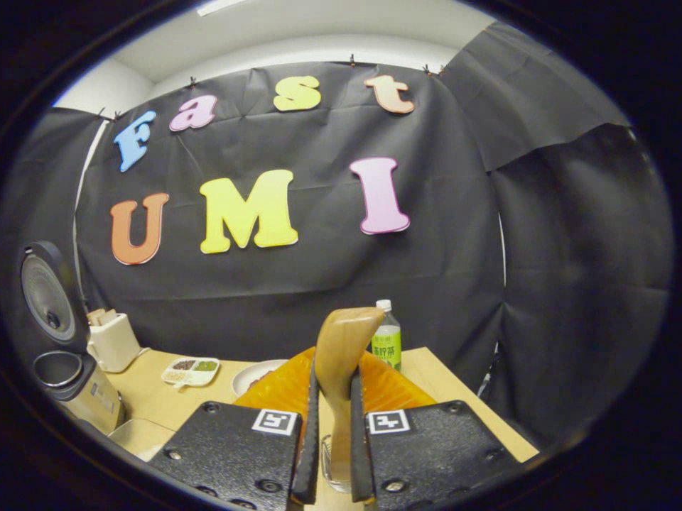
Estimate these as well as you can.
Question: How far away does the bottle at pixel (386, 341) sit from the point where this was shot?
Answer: About 40.3 centimeters

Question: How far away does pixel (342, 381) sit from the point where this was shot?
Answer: About 9.5 centimeters

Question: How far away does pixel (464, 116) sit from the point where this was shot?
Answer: About 69.0 centimeters

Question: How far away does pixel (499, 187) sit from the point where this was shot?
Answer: About 66.7 centimeters

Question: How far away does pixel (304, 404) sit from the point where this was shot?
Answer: About 7.3 centimeters

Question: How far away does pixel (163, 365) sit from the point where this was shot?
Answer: About 43.6 centimeters

